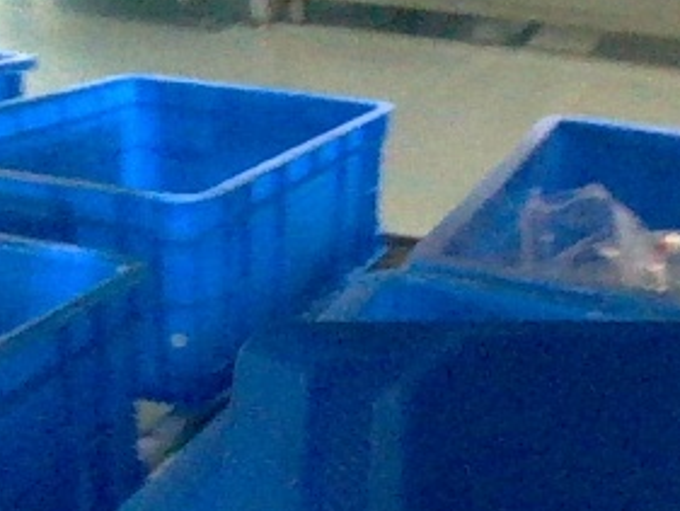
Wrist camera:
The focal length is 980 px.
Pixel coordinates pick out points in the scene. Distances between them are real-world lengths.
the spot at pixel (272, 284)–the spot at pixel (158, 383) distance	13 cm.
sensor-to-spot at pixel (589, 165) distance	96 cm.
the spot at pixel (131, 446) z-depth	57 cm.
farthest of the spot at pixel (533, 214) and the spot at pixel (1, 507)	The spot at pixel (533, 214).
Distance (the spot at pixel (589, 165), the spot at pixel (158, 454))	51 cm.
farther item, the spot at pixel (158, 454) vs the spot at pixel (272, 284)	The spot at pixel (272, 284).
